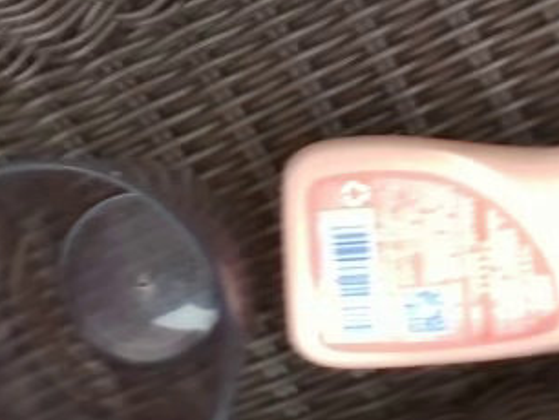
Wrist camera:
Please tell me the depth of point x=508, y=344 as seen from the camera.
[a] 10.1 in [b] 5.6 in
a
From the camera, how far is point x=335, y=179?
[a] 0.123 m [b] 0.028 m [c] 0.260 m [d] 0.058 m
c
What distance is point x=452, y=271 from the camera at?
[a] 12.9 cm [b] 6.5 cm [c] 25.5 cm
c
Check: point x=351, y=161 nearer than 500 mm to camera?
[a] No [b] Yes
b
